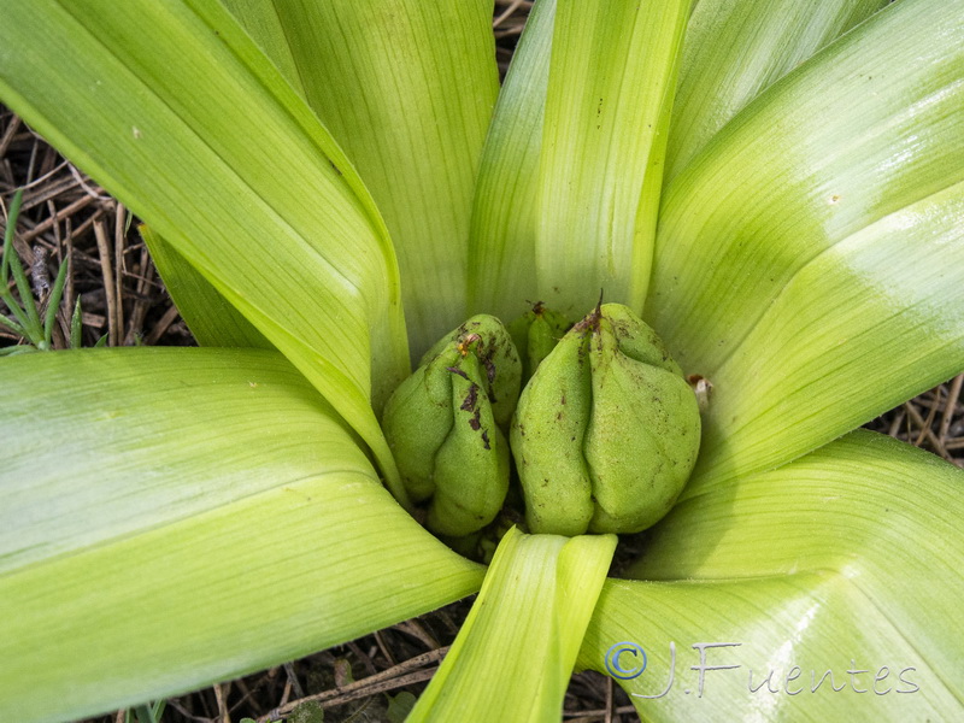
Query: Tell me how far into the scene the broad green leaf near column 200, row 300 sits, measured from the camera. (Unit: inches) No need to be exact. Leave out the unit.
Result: 9
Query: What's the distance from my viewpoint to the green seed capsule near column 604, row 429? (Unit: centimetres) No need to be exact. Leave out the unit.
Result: 22
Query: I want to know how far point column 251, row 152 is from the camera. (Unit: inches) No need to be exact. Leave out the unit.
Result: 8
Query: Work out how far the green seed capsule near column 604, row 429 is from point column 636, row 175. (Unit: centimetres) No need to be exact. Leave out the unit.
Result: 5
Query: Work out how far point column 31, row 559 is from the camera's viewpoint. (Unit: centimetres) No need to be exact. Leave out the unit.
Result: 18
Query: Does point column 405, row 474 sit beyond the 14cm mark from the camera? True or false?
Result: True.
